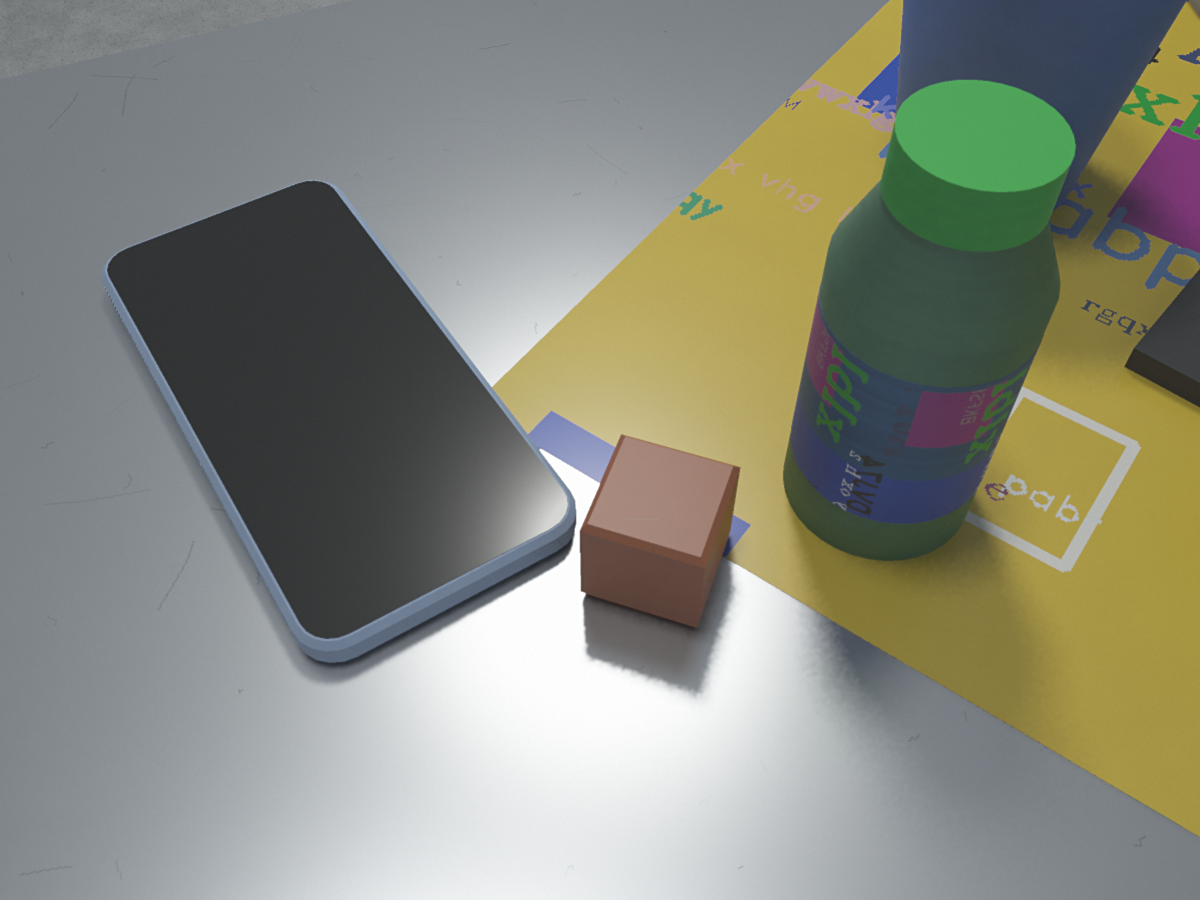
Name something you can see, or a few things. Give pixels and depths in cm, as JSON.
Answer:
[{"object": "phone", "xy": [336, 418], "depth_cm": 28.4}]

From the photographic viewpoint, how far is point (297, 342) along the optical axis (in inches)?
11.75

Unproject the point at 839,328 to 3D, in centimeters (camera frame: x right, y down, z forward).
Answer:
(4.5, -2.3, 22.7)

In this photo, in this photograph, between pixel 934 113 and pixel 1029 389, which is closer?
pixel 934 113

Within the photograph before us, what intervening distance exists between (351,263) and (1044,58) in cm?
17.9

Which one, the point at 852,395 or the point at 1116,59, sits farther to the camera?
the point at 1116,59

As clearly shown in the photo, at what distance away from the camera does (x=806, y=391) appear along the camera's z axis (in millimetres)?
252

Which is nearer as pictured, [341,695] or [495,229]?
[341,695]

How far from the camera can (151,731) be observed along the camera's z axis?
24.4cm

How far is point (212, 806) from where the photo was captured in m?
0.235

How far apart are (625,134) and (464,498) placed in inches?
5.72

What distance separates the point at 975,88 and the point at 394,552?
148 millimetres

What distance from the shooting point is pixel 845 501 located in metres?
0.257

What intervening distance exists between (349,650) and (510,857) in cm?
5.4

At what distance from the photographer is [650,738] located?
24.3cm

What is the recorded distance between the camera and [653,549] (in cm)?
24.0

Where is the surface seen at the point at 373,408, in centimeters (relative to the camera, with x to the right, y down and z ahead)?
(-5.4, -1.0, 28.6)

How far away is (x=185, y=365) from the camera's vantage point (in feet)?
0.964
